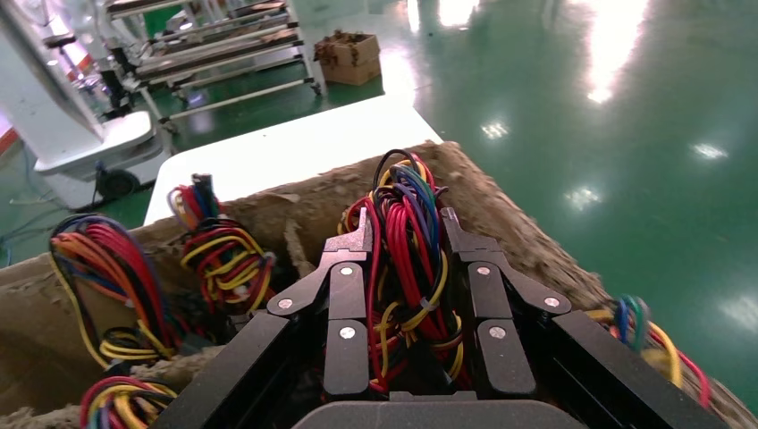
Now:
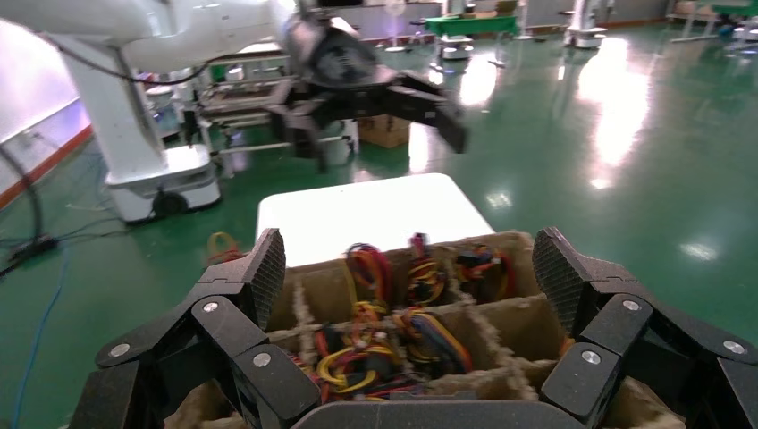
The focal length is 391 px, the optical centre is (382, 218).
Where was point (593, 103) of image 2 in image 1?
[585, 1]
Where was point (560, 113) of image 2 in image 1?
[550, 18]
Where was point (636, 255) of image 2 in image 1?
[648, 165]
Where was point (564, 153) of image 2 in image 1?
[556, 61]
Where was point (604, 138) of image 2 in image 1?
[600, 38]
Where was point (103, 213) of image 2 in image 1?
[48, 204]
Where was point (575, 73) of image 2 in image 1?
out of view
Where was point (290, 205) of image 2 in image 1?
[196, 162]
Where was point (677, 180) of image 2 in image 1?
[689, 73]
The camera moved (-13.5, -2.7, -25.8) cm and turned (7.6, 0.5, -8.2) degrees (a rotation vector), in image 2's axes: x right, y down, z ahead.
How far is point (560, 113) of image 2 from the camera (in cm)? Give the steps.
Same point in image 1: (550, 18)
Lens distortion: small
Corrected for the turn = (550, 18) rotated by (-7.6, -0.5, 8.2) degrees = (559, 104)
Parallax in y = 104 - 113 = -9 px, too small to triangulate
Estimated depth ≈ 380.2 cm
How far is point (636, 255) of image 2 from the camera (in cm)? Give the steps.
Same point in image 1: (648, 165)
Lens distortion: small
Corrected for the turn = (648, 165) rotated by (-7.6, -0.5, 8.2) degrees = (643, 255)
Parallax in x = 643 - 636 = 7 px, too small to triangulate
Estimated depth ≈ 204.4 cm
